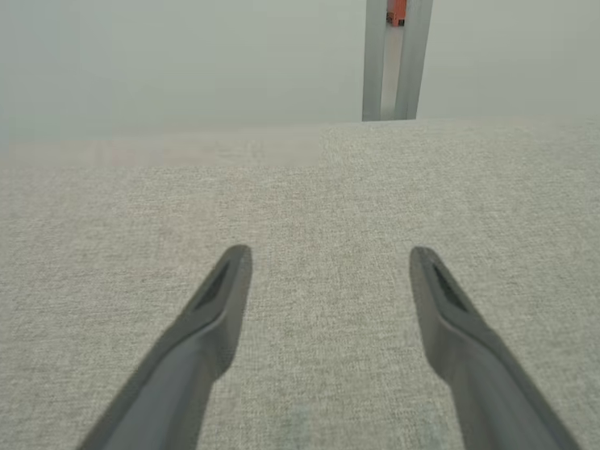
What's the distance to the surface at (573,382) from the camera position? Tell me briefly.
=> About 0.147m from the camera.
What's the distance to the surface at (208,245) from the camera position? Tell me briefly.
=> About 0.224m from the camera.
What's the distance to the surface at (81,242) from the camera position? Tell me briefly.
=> About 0.234m from the camera.
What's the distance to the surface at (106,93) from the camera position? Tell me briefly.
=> About 0.626m from the camera.
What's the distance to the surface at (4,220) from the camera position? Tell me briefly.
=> About 0.259m from the camera.
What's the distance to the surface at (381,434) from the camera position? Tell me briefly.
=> About 0.138m from the camera.
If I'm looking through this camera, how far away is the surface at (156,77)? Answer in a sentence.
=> I'd estimate 0.618m.
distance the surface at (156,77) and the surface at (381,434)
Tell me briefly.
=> Looks like 0.621m.
